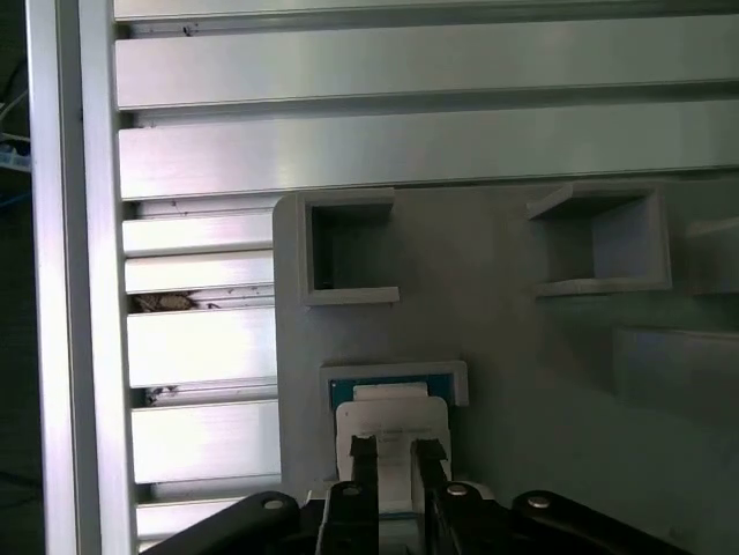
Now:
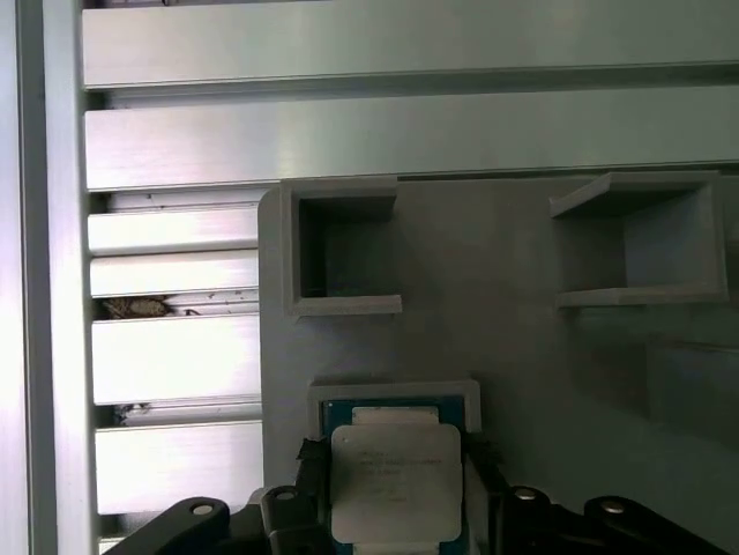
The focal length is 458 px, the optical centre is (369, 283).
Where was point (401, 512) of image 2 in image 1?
[400, 473]
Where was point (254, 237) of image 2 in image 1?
[269, 239]
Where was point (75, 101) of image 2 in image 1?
[110, 121]
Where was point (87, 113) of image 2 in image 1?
[120, 132]
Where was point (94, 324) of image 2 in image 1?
[128, 317]
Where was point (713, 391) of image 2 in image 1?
[663, 366]
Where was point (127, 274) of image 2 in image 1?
[157, 273]
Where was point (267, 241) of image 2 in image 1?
[282, 242]
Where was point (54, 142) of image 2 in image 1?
[91, 158]
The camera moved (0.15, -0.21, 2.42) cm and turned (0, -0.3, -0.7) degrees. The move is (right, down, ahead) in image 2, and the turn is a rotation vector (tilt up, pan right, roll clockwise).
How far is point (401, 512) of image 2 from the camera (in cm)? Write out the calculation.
Same point in image 1: (400, 473)
Lens distortion: small
Corrected for the turn = (400, 473) rotated by (0, 0.3, 0.7) degrees = (400, 473)
Parallax in y = 473 - 512 = -39 px
Pixels from centre = 473 - 283 = 190 px
Depth = (focal length · move down - pixels from centre · move ahead) / parallax = (458 · (-0.21) - 190 · 2.42) / (-39) = (-96.18 - 459.8) / (-39) = -555.98 / (-39) = 14.3 cm
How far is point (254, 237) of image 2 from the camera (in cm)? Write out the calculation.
Same point in image 1: (269, 239)
Lens distortion: small
Corrected for the turn = (269, 239) rotated by (0, 0.3, 0.7) degrees = (272, 238)
Parallax in x = 272 - 254 = 18 px
Pixels from centre = 272 - 369 = -97 px
Depth = (focal length · move right - pixels from centre · move ahead) / parallax = (458 · 0.15 - (-97) · 2.42) / 18 = (68.7 - (-234.74)) / 18 = 303.44 / 18 = 16.9 cm
